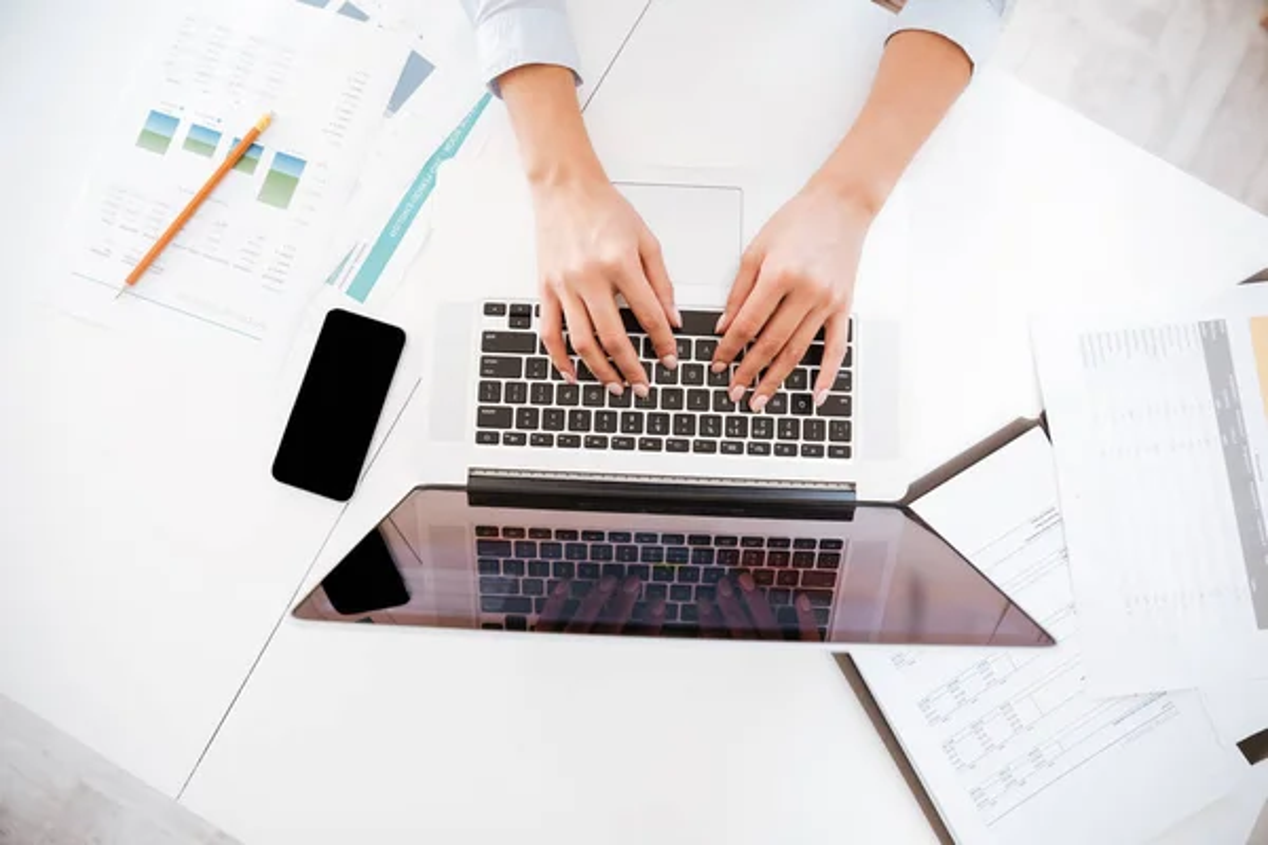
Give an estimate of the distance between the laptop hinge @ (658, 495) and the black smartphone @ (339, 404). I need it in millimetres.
Roughly 246 mm in a straight line.

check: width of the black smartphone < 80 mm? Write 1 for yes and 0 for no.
1

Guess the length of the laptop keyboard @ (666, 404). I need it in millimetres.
Looks like 249 mm.

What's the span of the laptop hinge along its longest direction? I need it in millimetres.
256 mm, roughly.

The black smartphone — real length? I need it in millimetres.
Best guess, 131 mm.

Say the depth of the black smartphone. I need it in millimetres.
Around 974 mm.

